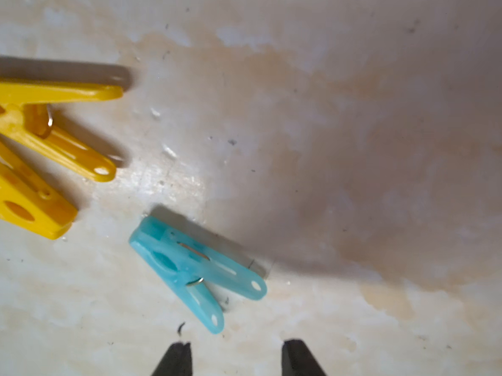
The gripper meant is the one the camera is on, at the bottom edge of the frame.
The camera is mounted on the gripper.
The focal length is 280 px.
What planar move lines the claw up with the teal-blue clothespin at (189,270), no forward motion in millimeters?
left 17 / up 18

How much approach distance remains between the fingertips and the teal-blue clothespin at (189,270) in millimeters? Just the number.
25

